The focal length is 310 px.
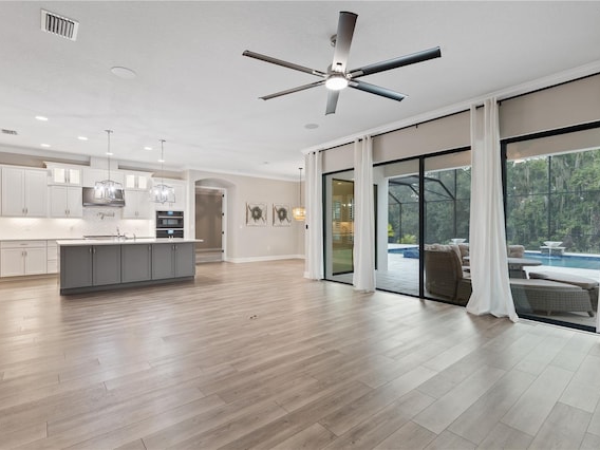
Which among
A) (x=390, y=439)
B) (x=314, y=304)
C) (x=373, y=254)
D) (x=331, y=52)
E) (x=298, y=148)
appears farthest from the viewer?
(x=298, y=148)

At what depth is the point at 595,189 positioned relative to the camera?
373 centimetres

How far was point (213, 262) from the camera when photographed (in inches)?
415

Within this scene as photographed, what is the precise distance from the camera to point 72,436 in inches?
71.7

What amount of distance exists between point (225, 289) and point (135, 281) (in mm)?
1845

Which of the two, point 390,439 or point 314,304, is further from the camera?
point 314,304

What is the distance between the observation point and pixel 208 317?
4.21 m

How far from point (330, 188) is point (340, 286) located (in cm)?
236

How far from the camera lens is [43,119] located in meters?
5.40

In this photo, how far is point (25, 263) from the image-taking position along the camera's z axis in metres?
7.11

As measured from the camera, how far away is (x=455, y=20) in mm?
2783

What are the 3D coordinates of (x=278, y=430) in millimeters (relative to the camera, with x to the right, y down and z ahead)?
(-131, 1243, 1890)

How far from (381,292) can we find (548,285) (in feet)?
8.29

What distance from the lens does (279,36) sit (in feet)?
9.93

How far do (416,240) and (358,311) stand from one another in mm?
1867

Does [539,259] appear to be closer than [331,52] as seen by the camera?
No

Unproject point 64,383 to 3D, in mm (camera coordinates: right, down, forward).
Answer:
(-1828, 1237, 2435)

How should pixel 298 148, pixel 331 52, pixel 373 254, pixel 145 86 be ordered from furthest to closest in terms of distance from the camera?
pixel 298 148
pixel 373 254
pixel 145 86
pixel 331 52

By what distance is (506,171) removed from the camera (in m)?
4.39

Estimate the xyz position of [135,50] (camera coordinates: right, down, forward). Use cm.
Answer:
(-171, -182, 326)

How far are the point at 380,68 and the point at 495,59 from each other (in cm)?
166

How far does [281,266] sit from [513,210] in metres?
6.37

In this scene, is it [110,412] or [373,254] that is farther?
[373,254]
